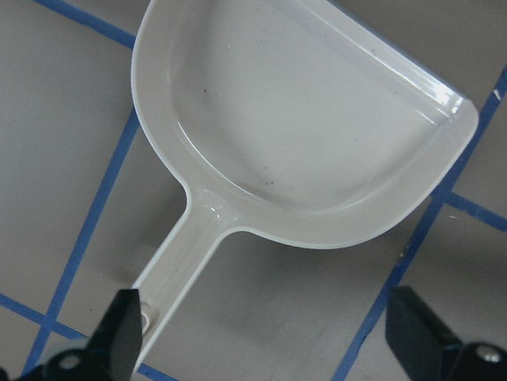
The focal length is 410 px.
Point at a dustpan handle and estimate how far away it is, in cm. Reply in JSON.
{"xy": [205, 222], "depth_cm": 27.5}
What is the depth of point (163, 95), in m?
0.306
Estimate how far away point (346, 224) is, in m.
0.298
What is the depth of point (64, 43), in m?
0.310
